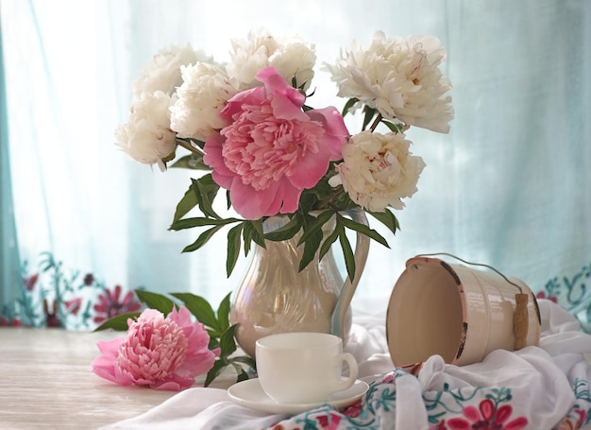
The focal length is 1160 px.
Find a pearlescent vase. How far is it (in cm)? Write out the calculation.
Location: (295, 289)
Opposite edges: (232, 323), (368, 249)
Apparent span = √((368 - 232)² + (323 - 249)²) = 155 px
Physical span ≈ 18.4 cm
Depth = focal length × physical span / apparent span = 1160 × 18.4 / 155 = 137.7 cm
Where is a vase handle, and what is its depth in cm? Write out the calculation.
Location: (348, 283)
Opposite edges: (338, 335), (364, 212)
Apparent span = √((364 - 338)² + (335 - 212)²) = 126 px
Physical span ≈ 15.0 cm
Depth = focal length × physical span / apparent span = 1160 × 15.0 / 126 = 138.1 cm
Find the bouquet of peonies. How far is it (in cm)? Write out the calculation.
Location: (289, 134)
Opposite edges: (119, 146), (447, 126)
Apparent span = √((447 - 119)² + (146 - 126)²) = 329 px
Physical span ≈ 36.1 cm
Depth = focal length × physical span / apparent span = 1160 × 36.1 / 329 = 127.3 cm
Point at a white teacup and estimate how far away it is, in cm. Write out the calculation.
Location: (303, 367)
Opposite edges: (257, 365), (357, 369)
Apparent span = √((357 - 257)² + (369 - 365)²) = 100 px
Physical span ≈ 10.3 cm
Depth = focal length × physical span / apparent span = 1160 × 10.3 / 100 = 119.5 cm
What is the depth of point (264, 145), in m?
1.23
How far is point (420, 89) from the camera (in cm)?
127.4
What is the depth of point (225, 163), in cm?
125.9
